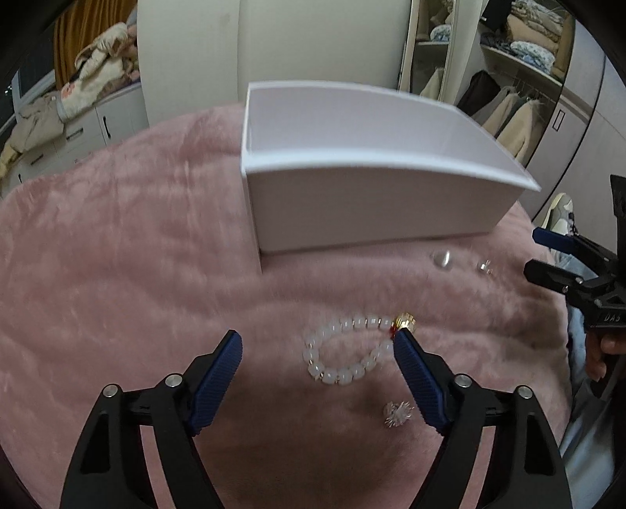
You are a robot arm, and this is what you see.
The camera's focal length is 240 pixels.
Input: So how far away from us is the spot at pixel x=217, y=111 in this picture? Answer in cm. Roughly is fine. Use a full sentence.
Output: The range from the camera to the spot at pixel x=217, y=111 is 36 centimetres.
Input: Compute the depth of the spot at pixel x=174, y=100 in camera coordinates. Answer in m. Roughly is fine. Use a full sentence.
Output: In this image, the depth of the spot at pixel x=174, y=100 is roughly 0.63 metres.
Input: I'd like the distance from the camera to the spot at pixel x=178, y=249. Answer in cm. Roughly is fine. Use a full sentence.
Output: The distance from the camera to the spot at pixel x=178, y=249 is 19 centimetres.
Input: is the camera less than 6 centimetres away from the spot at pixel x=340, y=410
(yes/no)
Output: No.
